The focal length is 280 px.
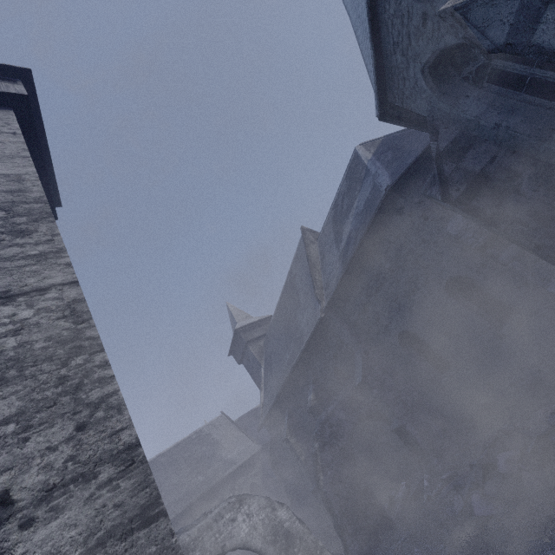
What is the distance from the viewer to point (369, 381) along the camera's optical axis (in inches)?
426

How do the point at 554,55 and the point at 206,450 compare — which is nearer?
the point at 554,55

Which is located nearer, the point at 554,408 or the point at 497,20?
the point at 497,20

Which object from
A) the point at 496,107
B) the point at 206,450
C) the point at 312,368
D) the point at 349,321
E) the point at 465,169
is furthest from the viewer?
the point at 206,450

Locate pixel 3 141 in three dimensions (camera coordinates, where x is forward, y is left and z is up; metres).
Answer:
(6.01, 5.94, 2.94)

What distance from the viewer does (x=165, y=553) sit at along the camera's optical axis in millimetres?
2156

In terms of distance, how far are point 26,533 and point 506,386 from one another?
1108 cm

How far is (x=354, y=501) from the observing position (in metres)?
8.96

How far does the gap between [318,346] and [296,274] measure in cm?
605

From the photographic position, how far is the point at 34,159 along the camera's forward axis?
329 inches

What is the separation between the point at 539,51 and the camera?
9.74ft

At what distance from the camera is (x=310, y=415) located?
54.4 feet

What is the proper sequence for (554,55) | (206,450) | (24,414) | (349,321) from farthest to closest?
1. (206,450)
2. (349,321)
3. (554,55)
4. (24,414)

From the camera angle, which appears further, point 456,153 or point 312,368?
point 312,368

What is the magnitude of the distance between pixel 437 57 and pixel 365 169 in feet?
23.7

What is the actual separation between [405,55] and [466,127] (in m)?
1.83

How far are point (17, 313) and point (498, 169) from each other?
7.97 metres

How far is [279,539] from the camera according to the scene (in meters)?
8.76

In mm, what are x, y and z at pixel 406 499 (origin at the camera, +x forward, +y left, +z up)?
(9477, -4398, -7596)

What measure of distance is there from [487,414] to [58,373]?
38.2ft

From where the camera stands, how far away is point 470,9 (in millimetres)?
3180

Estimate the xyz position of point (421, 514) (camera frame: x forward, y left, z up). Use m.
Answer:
(7.93, -4.12, -6.77)

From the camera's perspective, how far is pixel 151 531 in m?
2.23
